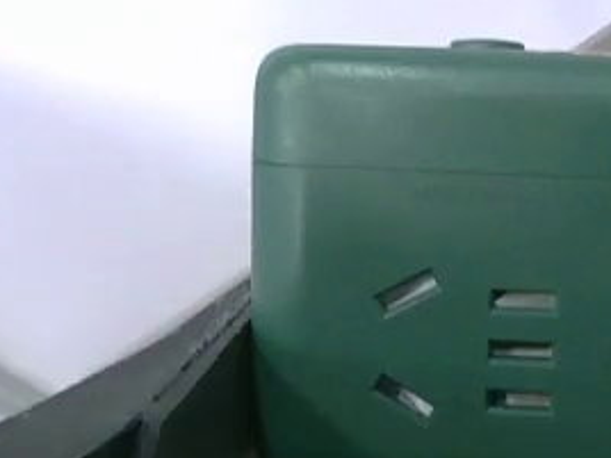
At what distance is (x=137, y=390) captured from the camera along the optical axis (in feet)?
0.324

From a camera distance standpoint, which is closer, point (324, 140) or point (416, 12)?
point (324, 140)

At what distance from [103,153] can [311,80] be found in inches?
25.46

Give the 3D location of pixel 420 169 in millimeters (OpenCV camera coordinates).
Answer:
(14, -7, 106)

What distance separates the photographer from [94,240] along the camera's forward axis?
0.787m

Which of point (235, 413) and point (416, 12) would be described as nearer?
point (235, 413)

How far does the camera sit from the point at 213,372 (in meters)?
0.110

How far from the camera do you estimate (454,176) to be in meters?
0.105

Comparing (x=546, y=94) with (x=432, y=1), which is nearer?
(x=546, y=94)

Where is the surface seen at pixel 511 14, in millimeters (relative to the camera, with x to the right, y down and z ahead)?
(154, -161, 646)

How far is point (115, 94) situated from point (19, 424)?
0.629 meters

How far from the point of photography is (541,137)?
4.00 inches

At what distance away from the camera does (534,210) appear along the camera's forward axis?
10.3 cm

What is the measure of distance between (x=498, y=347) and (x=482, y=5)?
1.879 ft

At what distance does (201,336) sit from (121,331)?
75.5 cm

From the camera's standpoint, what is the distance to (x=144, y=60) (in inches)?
26.80

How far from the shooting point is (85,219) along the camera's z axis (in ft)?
2.538

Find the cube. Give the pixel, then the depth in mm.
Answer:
[470, 276], 107 mm
